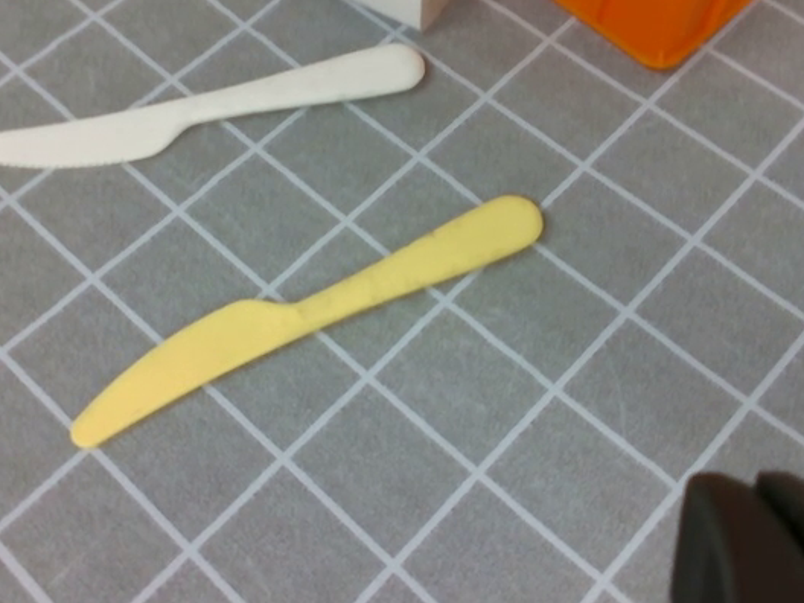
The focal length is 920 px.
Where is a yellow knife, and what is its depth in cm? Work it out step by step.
Position in the image: (242, 331)
Endpoints: (83, 411), (534, 204)
Size in the image = √((534 - 83)² + (411 - 204)²) = 496 px
True size ≈ 17.3 cm
Distance from the camera = focal length · true size / size in the image = 920 · 17.3 / 496 = 32.1 cm
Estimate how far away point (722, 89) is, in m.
0.370
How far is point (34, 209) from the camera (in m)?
0.347
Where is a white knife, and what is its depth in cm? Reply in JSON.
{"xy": [128, 136], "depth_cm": 36.0}
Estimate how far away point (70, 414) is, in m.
0.310
